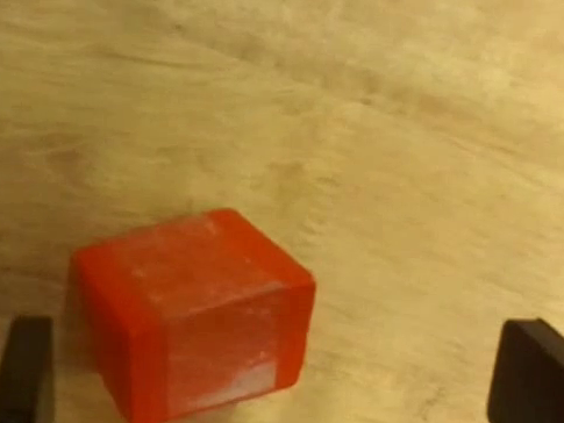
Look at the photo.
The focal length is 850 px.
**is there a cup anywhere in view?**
no, there's no cup in view.

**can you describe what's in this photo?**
a red-orange block with some shiny, tape-like patches sits on a light wood-grain surface. dark gripper fingers poke in at the lower left and lower right edges. the picture is a bit blurry.

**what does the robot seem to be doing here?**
it looks like the open gripper is lining up to pick up the block, or has just let go of it.

**Roughly how much farther back than the surface at x=49, y=379 is the surface at x=421, y=195? Give it in inches. No need to be exact.**
3 inches.

